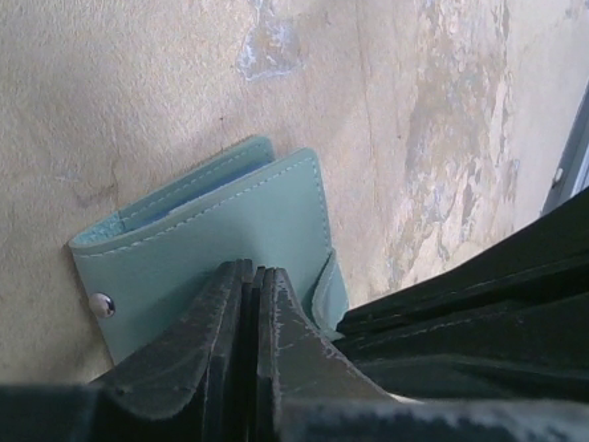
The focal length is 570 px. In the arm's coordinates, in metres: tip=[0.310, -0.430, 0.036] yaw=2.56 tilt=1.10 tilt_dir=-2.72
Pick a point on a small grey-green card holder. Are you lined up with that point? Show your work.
Small grey-green card holder: pixel (242, 211)
Spot straight below the gripper: (255, 276)
Error right in the picture ≈ 0.001 m
Error up in the picture ≈ 0.016 m
Picture right, in the arm's axes = (cos(yaw), sin(yaw)) = (cos(2.56), sin(2.56)) = (-0.836, 0.549)
Picture up, in the arm's axes = (-sin(yaw), cos(yaw)) = (-0.549, -0.836)
Move = error right * picture right + error up * picture up = 0.001 * (-0.836, 0.549) + 0.016 * (-0.549, -0.836) = (-0.010, -0.013) m
New position = tip + move = (0.310, -0.430) + (-0.010, -0.013) = (0.300, -0.443) m
Distance to move = sqrt((-0.010)^2 + (-0.013)^2) = 0.016 m
Lined up (within 0.02 m)? 0.016 < 0.02, so yes
